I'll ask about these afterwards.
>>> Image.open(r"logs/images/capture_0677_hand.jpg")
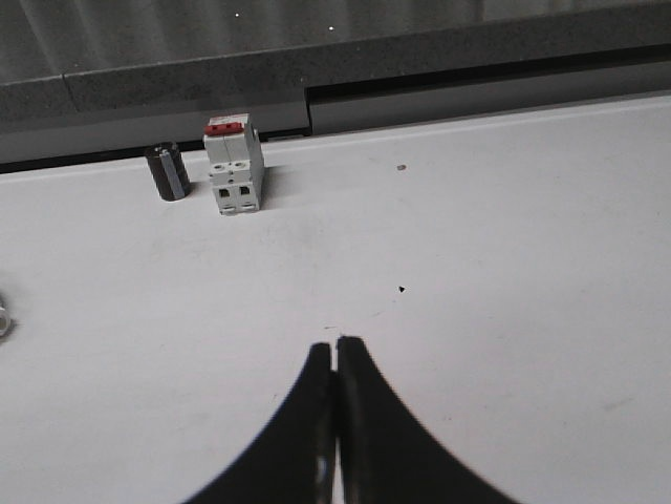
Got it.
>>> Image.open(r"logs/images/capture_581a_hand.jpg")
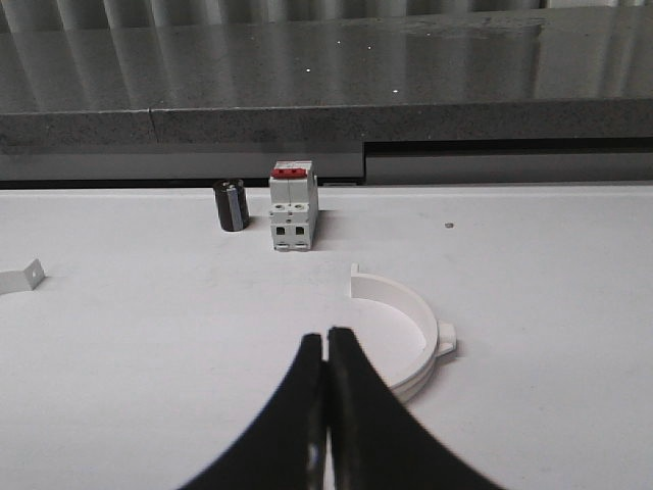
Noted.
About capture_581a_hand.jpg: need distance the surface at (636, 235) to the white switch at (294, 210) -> 30.9 cm
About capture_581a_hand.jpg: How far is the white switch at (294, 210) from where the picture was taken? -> 44.7 cm
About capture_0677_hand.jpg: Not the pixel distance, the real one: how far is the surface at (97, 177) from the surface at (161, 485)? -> 36.7 cm
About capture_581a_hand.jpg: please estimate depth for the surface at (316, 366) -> 9.5 cm
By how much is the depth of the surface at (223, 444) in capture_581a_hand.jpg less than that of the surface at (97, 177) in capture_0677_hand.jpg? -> 24.0 cm
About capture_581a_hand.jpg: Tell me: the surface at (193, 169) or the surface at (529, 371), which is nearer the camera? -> the surface at (529, 371)
